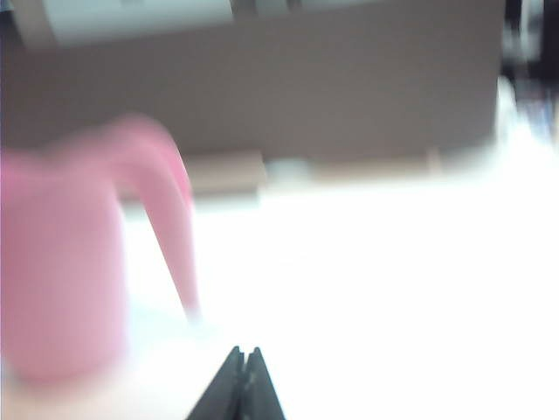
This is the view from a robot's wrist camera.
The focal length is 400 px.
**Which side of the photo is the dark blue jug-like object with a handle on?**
The left, but it's pink, not blue.

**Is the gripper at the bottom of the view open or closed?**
Closed

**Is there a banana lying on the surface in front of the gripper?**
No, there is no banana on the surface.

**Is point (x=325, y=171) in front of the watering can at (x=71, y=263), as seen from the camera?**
No

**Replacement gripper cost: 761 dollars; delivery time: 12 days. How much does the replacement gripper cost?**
The replacement gripper costs 761 dollars.

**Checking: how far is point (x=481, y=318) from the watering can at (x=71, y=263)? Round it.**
Approximately 33 cm

